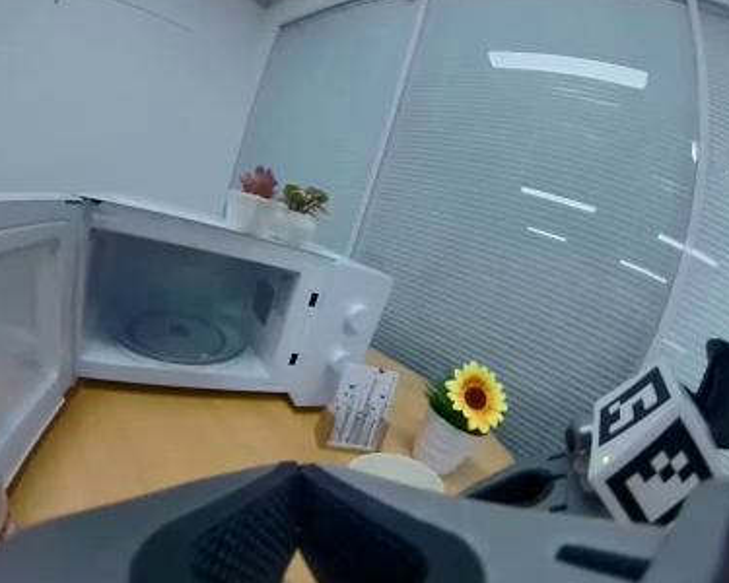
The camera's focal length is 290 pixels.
1. What's the range from the camera to the spot at (424, 80)?
1131 millimetres.
2. Given the spot at (278, 137) and the spot at (502, 117), return the one farther from the camera.
The spot at (278, 137).
3. What is the direct line distance between the spot at (187, 177) and the spot at (424, 80)?
1492 millimetres.
4. How far are the spot at (502, 117) and the spot at (30, 288) from each other?
1291 millimetres.
